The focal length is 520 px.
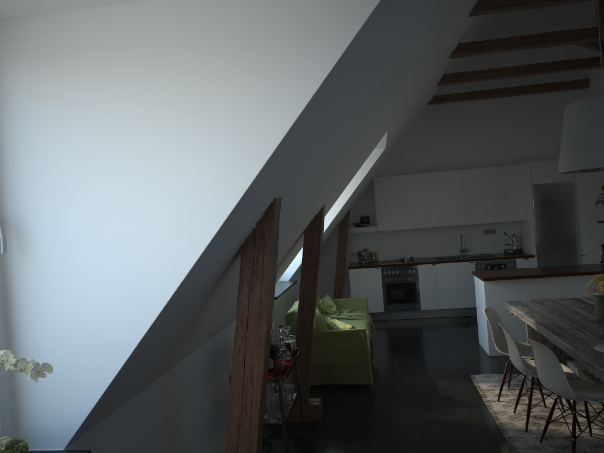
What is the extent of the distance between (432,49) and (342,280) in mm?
5165

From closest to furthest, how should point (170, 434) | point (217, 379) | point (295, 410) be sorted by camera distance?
1. point (170, 434)
2. point (217, 379)
3. point (295, 410)

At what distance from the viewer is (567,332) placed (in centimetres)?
378

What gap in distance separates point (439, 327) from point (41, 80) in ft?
22.5

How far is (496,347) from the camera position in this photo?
4593 millimetres

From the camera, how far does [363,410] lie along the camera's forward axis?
470 centimetres

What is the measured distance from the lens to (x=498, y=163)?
892cm

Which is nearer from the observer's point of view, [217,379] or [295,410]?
[217,379]

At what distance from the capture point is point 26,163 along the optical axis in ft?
6.50

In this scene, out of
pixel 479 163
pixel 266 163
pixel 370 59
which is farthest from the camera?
pixel 479 163

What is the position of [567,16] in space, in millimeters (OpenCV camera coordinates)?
(4144, -3279, 8157)

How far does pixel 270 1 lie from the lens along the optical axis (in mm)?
1832

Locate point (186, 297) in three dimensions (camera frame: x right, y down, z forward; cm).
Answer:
(-47, 29, 214)

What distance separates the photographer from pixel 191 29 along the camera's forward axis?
1.88 m

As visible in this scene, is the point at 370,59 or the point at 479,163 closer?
the point at 370,59

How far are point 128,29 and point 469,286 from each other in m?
7.39

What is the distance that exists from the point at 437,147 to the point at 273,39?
7.66 metres

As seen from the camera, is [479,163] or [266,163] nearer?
[266,163]

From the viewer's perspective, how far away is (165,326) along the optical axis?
7.03 ft

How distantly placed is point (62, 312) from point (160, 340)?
421mm

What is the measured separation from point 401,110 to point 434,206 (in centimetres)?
375

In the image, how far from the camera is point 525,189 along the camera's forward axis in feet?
27.5

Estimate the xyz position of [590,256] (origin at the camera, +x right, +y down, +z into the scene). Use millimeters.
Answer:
(4438, 458, 8040)
